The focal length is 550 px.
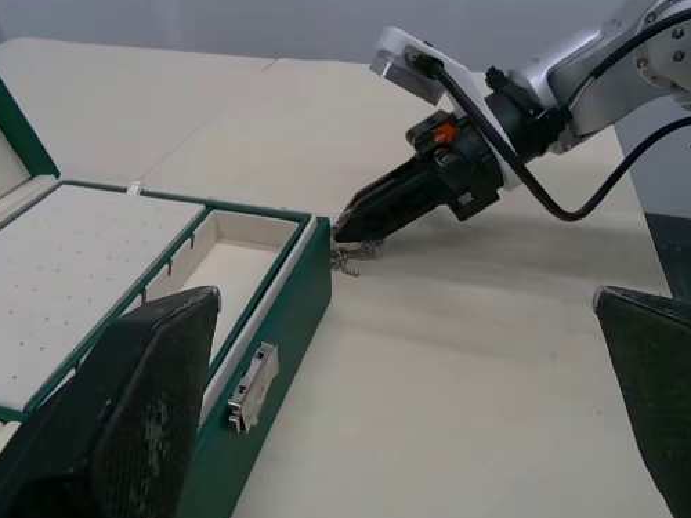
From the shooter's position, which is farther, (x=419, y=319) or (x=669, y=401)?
(x=419, y=319)

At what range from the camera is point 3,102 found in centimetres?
29.5

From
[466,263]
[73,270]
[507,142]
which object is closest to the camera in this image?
[73,270]

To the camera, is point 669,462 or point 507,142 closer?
point 669,462

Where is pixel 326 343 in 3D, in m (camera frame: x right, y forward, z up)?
(-0.010, 0.290, -0.045)

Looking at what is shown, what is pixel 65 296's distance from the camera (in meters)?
0.230

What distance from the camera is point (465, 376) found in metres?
0.272

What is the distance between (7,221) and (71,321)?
0.095m

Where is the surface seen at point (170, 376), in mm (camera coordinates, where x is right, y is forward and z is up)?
(-25, 77, -16)

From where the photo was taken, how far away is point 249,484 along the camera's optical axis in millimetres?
226

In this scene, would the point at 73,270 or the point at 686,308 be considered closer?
the point at 686,308

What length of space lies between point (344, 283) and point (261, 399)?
0.134m

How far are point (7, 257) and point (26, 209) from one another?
1.75 inches

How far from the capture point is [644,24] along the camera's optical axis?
0.266 meters

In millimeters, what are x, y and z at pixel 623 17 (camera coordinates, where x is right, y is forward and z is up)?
(150, 281, 130)

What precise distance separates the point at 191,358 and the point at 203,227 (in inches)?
7.90

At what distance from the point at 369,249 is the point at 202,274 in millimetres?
115

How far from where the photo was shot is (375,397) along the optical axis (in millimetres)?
264

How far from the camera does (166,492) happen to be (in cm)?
7.3

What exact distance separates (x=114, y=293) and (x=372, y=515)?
14.1 centimetres

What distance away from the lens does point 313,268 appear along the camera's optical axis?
0.864 ft

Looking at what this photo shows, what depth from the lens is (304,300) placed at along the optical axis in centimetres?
25.8

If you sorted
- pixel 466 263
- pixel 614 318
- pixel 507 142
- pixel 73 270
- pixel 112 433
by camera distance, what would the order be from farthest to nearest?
pixel 466 263, pixel 507 142, pixel 73 270, pixel 614 318, pixel 112 433
